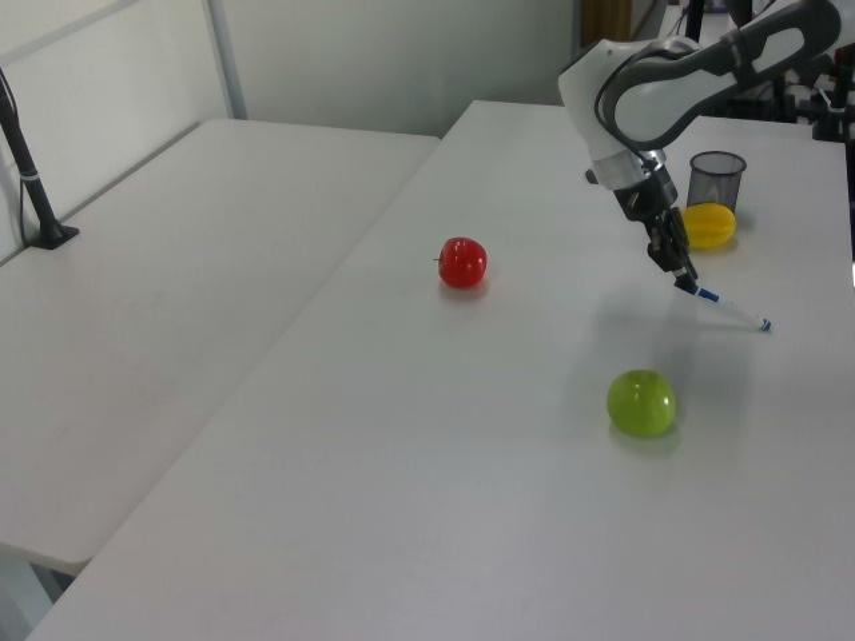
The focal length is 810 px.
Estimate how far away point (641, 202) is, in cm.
108.2
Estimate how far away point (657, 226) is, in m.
1.090
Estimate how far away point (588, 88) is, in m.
1.025
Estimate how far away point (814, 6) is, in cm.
82.5
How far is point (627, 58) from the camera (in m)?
1.008
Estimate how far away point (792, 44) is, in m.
0.844
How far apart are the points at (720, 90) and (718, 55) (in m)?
0.037
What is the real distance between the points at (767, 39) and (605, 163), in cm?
26.5
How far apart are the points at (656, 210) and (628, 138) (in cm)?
16.6
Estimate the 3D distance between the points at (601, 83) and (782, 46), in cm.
23.0
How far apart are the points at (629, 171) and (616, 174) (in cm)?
1.8
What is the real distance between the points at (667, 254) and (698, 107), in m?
0.232
